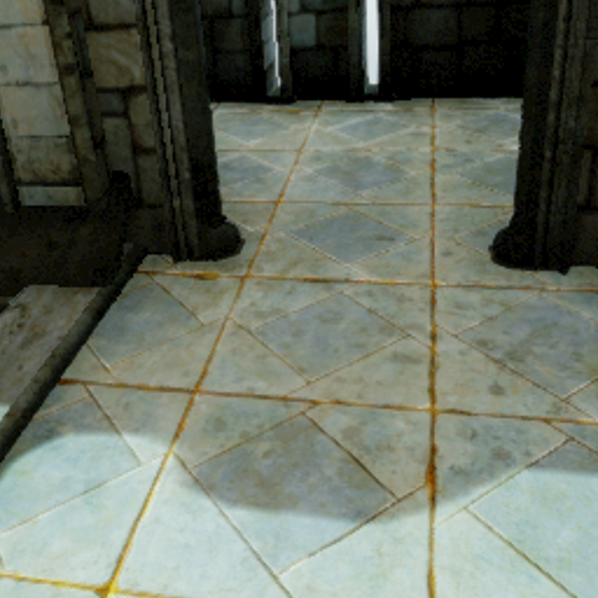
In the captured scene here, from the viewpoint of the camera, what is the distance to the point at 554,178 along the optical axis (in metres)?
3.99

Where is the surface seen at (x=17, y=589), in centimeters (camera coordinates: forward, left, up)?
(259, 97, -99)

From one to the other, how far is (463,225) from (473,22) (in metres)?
2.87

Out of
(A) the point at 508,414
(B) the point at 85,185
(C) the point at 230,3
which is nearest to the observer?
(A) the point at 508,414

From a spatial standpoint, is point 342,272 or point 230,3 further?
point 230,3

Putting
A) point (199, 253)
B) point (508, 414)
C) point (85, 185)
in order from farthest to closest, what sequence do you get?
point (199, 253)
point (85, 185)
point (508, 414)

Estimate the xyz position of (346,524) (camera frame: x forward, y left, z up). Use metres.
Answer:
(2.78, -0.16, -0.80)

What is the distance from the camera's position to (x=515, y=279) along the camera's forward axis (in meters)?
4.19

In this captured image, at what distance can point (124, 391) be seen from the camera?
3.50 meters

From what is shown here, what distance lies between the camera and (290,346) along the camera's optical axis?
3740 millimetres

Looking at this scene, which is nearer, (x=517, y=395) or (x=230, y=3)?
(x=517, y=395)

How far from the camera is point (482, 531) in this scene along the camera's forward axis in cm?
274

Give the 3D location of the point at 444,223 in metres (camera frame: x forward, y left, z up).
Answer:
(4.83, -0.92, 0.50)

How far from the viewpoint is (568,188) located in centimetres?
395

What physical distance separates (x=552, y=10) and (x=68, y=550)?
321 cm

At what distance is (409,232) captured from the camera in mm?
4739

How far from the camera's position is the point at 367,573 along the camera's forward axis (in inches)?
103

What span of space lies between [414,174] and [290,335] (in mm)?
2243

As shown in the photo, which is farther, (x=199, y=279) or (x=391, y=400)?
(x=199, y=279)

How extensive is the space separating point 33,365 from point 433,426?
1872mm

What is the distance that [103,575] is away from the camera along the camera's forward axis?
2.63m

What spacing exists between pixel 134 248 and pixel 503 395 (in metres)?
2.37

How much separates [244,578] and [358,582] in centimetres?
38
